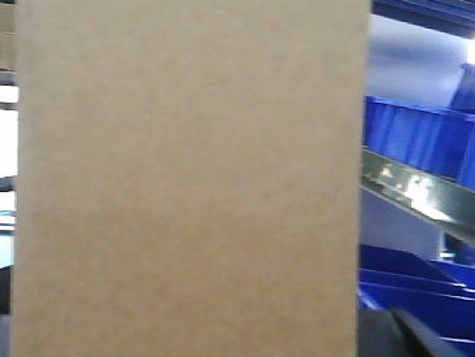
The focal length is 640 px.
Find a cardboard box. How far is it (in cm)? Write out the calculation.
Position in the image: (192, 214)
Edges: (18, 198), (359, 201)
Apparent size = sqrt((359 - 18)^2 + (201 - 198)^2) = 341 px
Actual size: about 4.7 cm
Depth = focal length * actual size / apparent size = 640 * 4.7 / 341 = 8.8 cm
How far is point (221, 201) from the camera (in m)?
0.085
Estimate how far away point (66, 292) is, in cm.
8.5
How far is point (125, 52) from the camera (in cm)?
8.4
